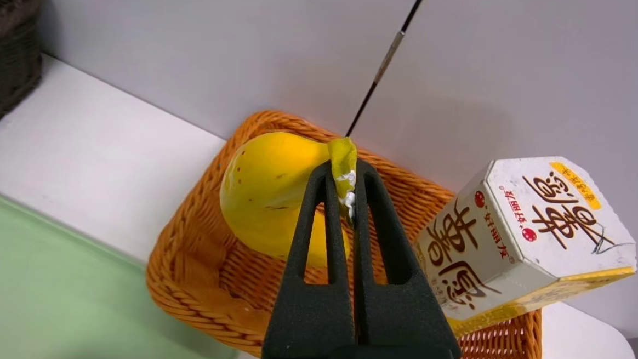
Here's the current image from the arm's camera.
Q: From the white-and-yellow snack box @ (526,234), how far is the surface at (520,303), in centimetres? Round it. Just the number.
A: 5
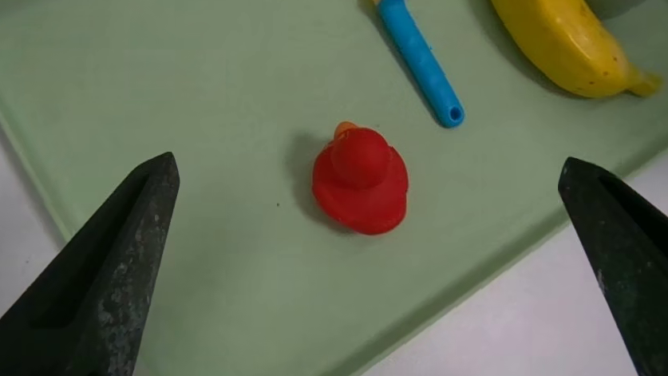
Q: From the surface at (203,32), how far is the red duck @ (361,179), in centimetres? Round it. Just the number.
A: 11
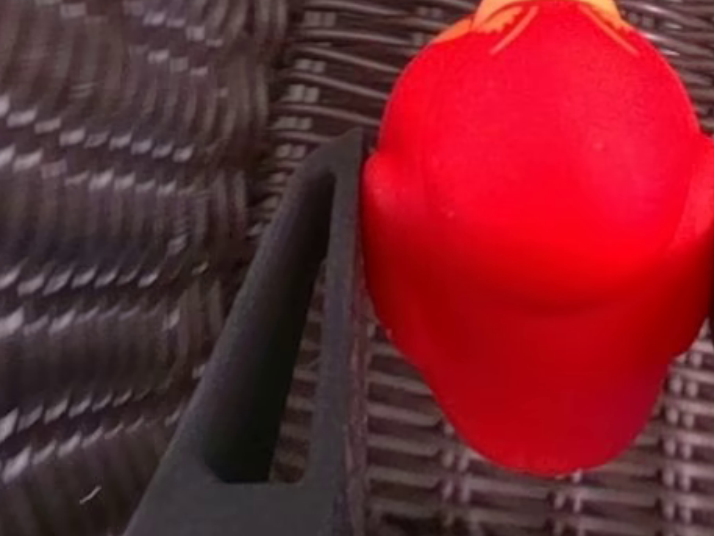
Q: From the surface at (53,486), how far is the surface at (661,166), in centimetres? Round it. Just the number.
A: 11
